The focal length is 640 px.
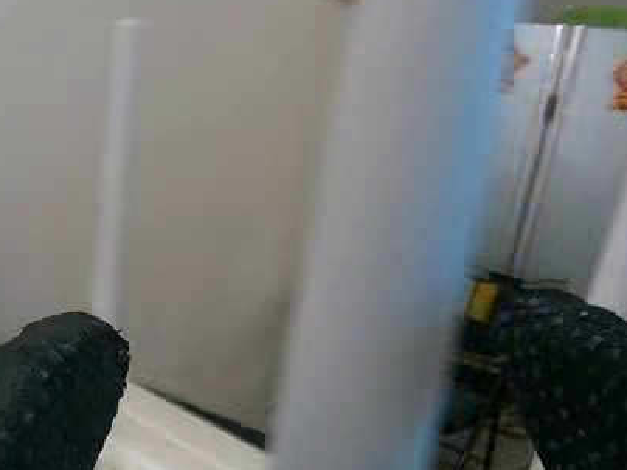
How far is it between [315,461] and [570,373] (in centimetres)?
3.7

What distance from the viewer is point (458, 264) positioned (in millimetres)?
92

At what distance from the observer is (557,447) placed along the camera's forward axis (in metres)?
0.084

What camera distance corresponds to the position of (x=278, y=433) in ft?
0.298

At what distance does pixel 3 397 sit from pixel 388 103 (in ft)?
0.201

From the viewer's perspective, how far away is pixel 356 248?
0.292 ft

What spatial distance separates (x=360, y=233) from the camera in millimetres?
89

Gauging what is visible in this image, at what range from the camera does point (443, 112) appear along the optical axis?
88 millimetres

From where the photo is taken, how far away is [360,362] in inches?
3.50

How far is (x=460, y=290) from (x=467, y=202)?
1.3 centimetres

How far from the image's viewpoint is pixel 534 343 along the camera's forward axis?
9.2cm

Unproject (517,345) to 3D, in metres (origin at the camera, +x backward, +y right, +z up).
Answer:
(-0.095, 0.030, -0.016)

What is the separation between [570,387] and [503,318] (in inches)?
0.76

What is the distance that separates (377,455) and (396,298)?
22 millimetres

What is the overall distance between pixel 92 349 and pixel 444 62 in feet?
0.205

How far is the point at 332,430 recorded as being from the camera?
9.0 cm

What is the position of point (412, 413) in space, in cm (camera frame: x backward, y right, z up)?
(-9.1, 1.4, -2.6)

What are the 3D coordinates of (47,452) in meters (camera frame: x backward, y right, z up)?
(-0.067, -0.030, -0.024)
